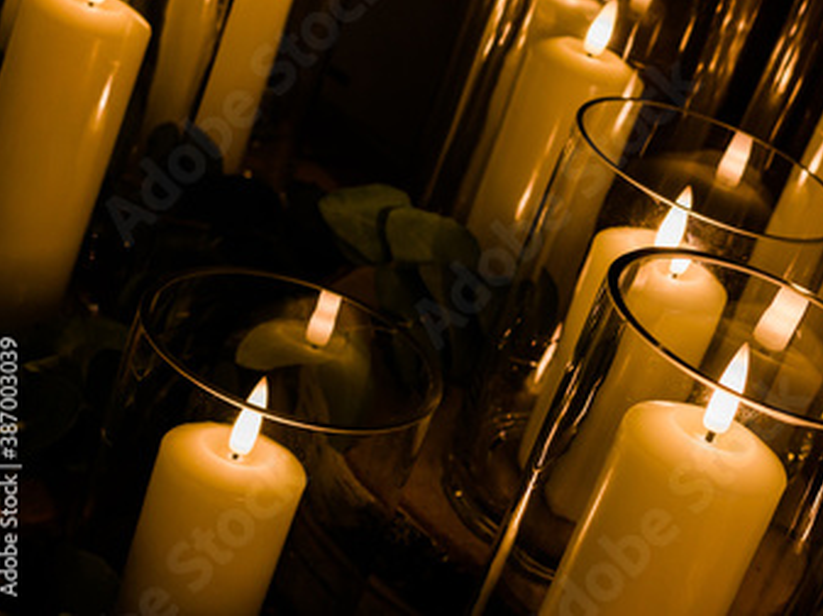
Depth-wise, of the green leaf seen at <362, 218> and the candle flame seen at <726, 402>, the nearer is the candle flame.
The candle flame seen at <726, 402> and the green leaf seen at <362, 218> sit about 32.1 centimetres from each other.
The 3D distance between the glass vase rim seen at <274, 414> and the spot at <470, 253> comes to 21.6 centimetres.
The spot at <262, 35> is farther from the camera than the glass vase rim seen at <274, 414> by 29.4 centimetres.
